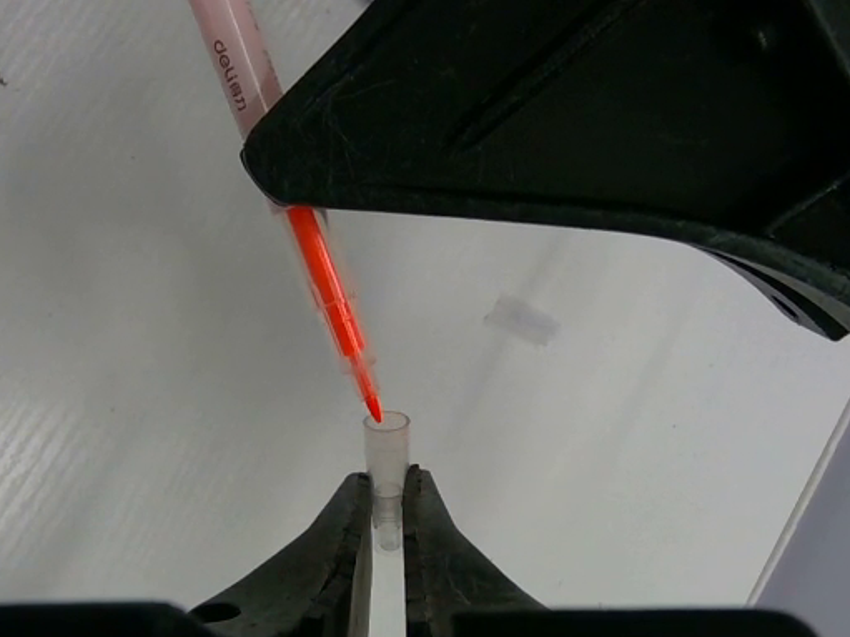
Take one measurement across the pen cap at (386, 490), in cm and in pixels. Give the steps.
Physical size ≈ 3.1 cm
Endpoints: (386, 411), (386, 551)
Apparent size = 551 - 411 = 140 px
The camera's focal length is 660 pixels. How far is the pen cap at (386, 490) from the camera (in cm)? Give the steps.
Depth = focal length * physical size / apparent size = 660 * 3.1 / 140 = 14.6 cm
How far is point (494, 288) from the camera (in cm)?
33.8
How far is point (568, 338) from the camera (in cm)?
37.4
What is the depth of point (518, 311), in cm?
35.0
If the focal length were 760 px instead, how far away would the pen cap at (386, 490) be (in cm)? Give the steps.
Depth = focal length * physical size / apparent size = 760 * 3.1 / 140 = 16.8 cm
